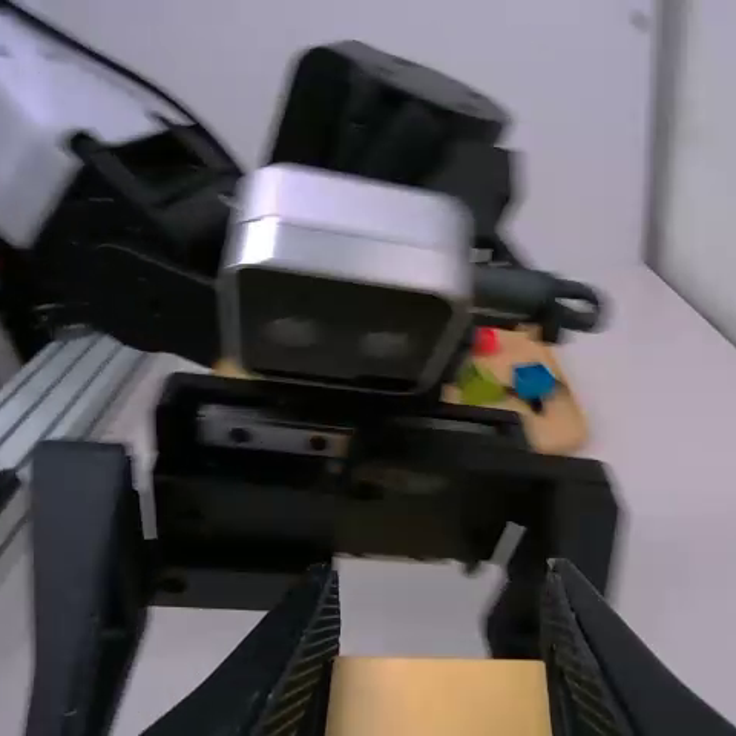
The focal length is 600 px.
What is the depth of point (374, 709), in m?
0.083
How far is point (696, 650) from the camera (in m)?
0.347
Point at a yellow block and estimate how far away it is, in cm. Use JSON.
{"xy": [437, 699], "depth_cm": 8.4}
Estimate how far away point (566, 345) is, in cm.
67.7
